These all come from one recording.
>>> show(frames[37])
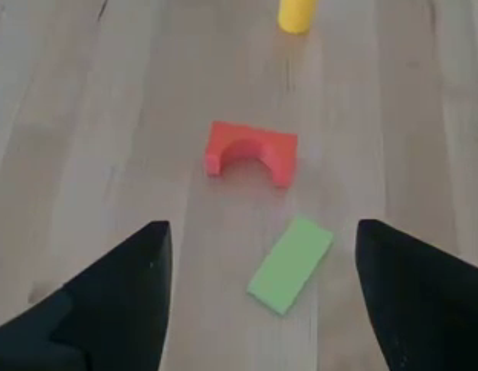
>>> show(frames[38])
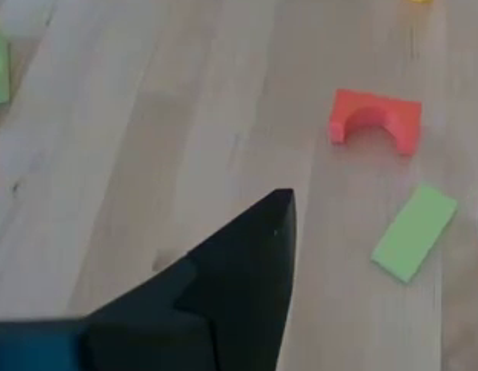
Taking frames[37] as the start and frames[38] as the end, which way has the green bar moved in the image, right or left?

right

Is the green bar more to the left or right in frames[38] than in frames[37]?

right

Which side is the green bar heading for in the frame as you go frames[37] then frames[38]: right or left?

right

